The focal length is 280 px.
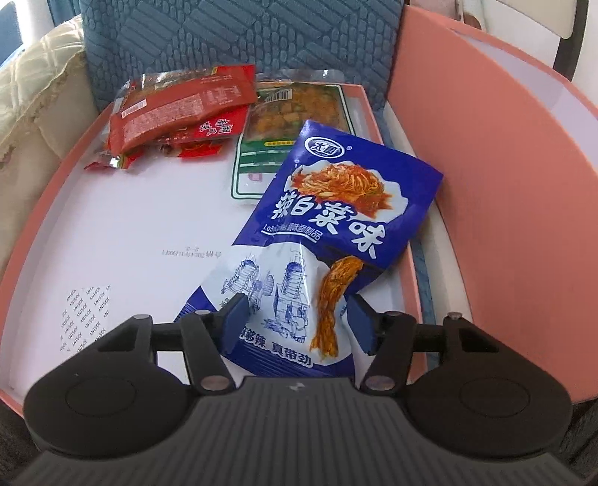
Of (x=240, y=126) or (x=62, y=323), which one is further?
(x=240, y=126)

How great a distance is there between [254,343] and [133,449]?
101 mm

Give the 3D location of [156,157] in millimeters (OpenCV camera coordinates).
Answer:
(-136, -75, 242)

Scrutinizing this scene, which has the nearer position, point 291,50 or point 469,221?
point 469,221

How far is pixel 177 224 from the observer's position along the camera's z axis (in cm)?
20.3

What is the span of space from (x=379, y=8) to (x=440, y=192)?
18.7 centimetres

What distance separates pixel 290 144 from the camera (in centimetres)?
22.0

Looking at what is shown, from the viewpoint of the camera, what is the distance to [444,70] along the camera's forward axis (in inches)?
6.65

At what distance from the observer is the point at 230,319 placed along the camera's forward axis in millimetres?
107

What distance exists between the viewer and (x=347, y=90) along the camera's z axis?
26.8 centimetres

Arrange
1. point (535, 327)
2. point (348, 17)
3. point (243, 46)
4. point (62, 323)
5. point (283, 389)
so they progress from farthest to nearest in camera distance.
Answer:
1. point (243, 46)
2. point (348, 17)
3. point (62, 323)
4. point (535, 327)
5. point (283, 389)

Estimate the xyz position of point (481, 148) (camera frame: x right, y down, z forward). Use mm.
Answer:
(111, -53, 144)

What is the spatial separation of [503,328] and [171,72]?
1.226 feet

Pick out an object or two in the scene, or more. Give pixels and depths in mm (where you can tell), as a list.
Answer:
- blue cushion (240,42): 239 mm
- cream quilt (33,96)
- green-edged packet (294,111): 234 mm
- shallow pink lid tray (48,187)
- deep pink box wall (504,187): 127 mm
- blue snack bag (318,238)

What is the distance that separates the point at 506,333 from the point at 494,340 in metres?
0.08

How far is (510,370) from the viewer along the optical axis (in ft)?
0.18

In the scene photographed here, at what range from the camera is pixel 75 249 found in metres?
0.19

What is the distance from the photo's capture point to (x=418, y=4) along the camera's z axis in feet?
1.85
